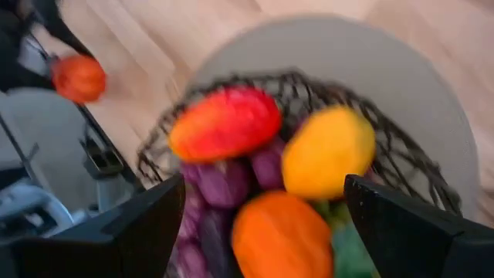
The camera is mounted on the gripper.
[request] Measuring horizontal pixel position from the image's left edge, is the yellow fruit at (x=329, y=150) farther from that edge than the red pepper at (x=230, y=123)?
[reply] Yes.
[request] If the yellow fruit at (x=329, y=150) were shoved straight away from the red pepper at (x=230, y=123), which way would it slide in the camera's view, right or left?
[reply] Right.
